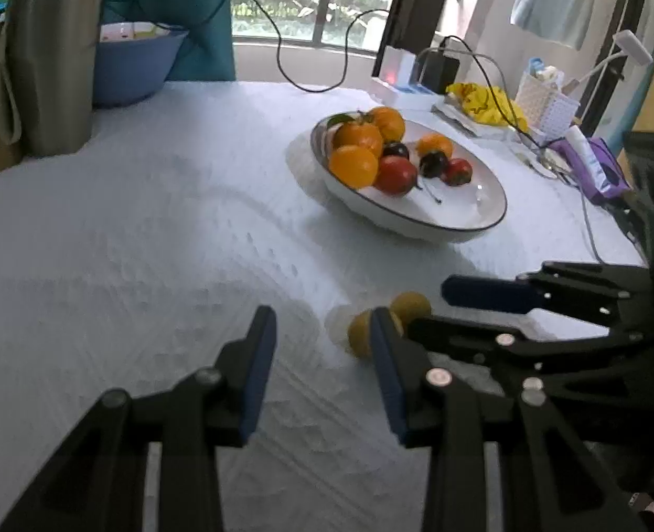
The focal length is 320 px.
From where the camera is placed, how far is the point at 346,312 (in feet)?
0.569

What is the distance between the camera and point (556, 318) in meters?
0.204

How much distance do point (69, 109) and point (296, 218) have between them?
215 mm

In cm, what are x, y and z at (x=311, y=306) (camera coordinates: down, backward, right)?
(2.2, -17.1, -0.8)

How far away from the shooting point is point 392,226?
206 mm

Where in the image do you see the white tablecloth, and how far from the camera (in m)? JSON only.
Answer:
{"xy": [113, 265], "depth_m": 0.152}

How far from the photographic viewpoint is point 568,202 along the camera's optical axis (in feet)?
1.132

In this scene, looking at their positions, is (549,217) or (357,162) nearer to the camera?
(357,162)

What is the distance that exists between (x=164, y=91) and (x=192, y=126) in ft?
0.370

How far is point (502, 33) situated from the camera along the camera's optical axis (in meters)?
1.478

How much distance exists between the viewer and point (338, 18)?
5.111 ft

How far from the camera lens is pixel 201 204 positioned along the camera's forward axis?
20.1cm

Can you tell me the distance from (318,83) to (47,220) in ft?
6.287

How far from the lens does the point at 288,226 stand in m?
0.207

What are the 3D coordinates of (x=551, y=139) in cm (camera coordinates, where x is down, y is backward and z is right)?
(-22.7, -46.3, 43.0)

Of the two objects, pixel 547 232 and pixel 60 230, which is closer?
pixel 60 230

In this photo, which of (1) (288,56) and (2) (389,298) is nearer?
(2) (389,298)

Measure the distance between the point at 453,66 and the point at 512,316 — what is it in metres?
0.426
